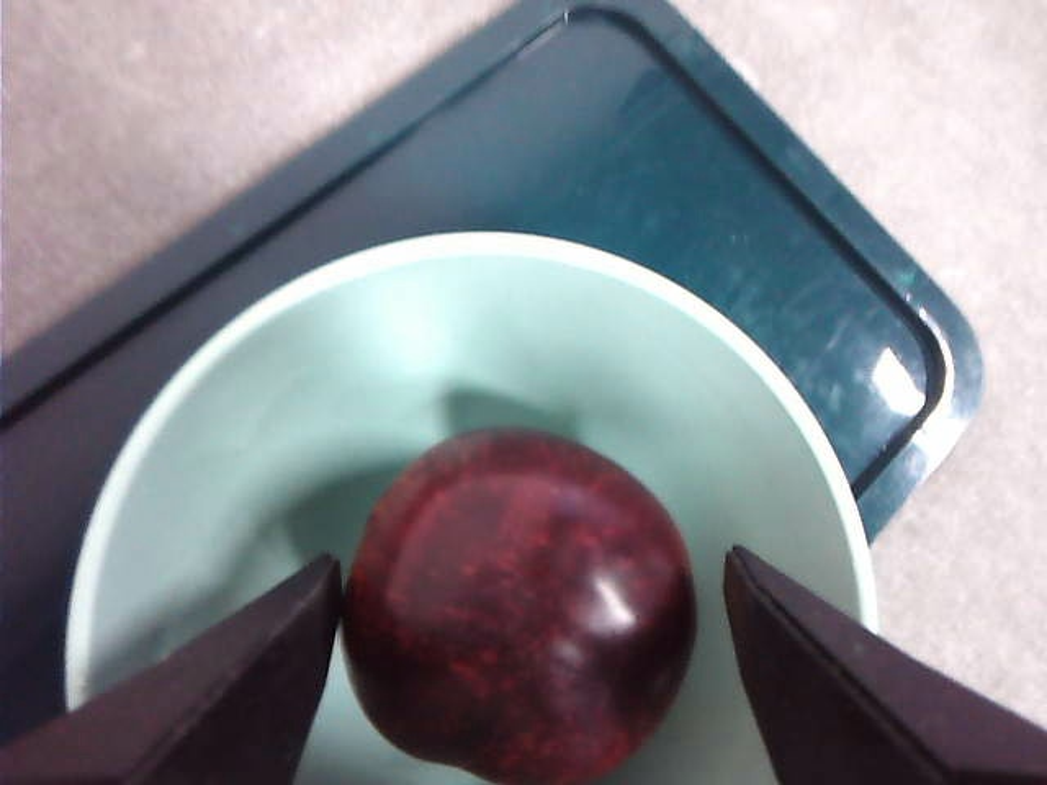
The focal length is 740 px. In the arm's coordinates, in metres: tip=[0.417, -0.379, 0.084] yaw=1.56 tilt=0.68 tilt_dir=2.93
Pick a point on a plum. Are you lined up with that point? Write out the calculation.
Plum: pixel (521, 597)
Spot straight below the gripper: (541, 571)
Gap right in the picture ≈ -0.006 m
Gap up in the picture ≈ -0.004 m
Picture right, in the arm's axes = (cos(yaw), sin(yaw)) = (cos(1.56), sin(1.56)) = (0.011, 1.000)
Picture up, in the arm's axes = (-sin(yaw), cos(yaw)) = (-1.000, 0.011)
Move = gap right · picture right + gap up · picture up = -0.006 · (0.011, 1.000) + (-0.004) · (-1.000, 0.011) = (0.004, -0.006) m
Target = tip + move = (0.417, -0.379) + (0.004, -0.006) = (0.421, -0.385) m
Length of the move = √(0.004² + (-0.006)²) = 0.007 m
Lined up (within 0.02 m)? 0.007 < 0.02, so yes
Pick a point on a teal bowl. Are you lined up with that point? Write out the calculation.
Teal bowl: pixel (231, 426)
Spot straight below the gripper: (541, 571)
Gap right in the picture ≈ -0.052 m
Gap up in the picture ≈ 0.024 m
Picture right, in the arm's axes = (cos(yaw), sin(yaw)) = (cos(1.56), sin(1.56)) = (0.011, 1.000)
Picture up, in the arm's axes = (-sin(yaw), cos(yaw)) = (-1.000, 0.011)
Move = gap right · picture right + gap up · picture up = -0.052 · (0.011, 1.000) + 0.024 · (-1.000, 0.011) = (-0.025, -0.052) m
Target = tip + move = (0.417, -0.379) + (-0.025, -0.052) = (0.392, -0.431) m
Length of the move = √((-0.025)² + (-0.052)²) = 0.058 m
Lined up (within 0.02 m)? 0.058 ≥ 0.02, so no
